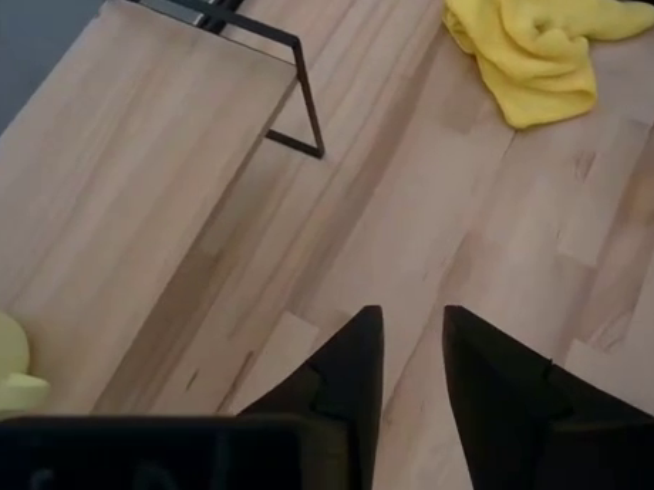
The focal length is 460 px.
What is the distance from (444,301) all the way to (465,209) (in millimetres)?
106

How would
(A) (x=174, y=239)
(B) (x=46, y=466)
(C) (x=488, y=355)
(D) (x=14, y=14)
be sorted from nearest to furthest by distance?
(B) (x=46, y=466)
(C) (x=488, y=355)
(A) (x=174, y=239)
(D) (x=14, y=14)

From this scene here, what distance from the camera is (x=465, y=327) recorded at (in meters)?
0.088

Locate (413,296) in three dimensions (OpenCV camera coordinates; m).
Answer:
(0.090, 0.053, 0.471)

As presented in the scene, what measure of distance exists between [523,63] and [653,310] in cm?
31.0

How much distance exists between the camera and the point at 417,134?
1.741ft

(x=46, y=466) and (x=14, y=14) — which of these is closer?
(x=46, y=466)

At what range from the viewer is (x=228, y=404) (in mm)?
461

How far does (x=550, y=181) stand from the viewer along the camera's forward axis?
0.492m

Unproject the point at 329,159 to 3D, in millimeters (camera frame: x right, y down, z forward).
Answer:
(4, -98, 533)

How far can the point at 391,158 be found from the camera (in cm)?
52.4

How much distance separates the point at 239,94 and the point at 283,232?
163 millimetres

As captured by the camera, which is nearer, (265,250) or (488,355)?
(488,355)

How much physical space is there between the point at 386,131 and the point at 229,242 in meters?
0.218

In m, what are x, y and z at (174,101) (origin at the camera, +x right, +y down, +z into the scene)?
(-0.126, -0.119, 0.398)

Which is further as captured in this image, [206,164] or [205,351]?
[205,351]

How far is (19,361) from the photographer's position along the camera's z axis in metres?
0.329

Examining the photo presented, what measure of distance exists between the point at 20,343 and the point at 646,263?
0.561 meters

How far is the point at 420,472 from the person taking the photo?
16.53 inches

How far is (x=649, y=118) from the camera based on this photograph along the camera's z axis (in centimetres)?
50.4

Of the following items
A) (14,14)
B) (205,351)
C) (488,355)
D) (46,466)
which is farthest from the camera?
(14,14)

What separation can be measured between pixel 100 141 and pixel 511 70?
0.433 metres

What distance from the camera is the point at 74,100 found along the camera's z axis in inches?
16.08
